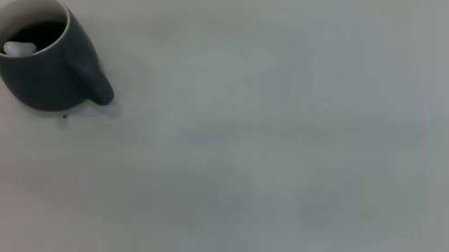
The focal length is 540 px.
Q1. What's the minimum gripper opening that fits around the cup? Use a full sentence.
A1. A gripper closing on the cup needs an opening of about 9.1 centimeters.

Q2. the depth at the spoon? Use a full sentence.
A2. The depth at the spoon is 51.2 centimeters.

